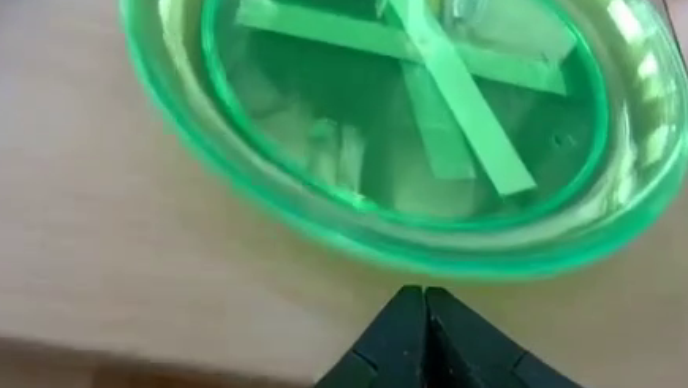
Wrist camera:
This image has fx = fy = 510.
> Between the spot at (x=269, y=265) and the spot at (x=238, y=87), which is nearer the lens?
the spot at (x=269, y=265)
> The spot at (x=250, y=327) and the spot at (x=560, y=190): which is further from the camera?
the spot at (x=560, y=190)
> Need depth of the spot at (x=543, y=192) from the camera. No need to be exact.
138 mm
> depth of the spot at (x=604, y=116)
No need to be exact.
155 mm
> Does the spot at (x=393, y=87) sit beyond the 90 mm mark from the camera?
yes
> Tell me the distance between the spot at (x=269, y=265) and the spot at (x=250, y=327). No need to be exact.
14 mm
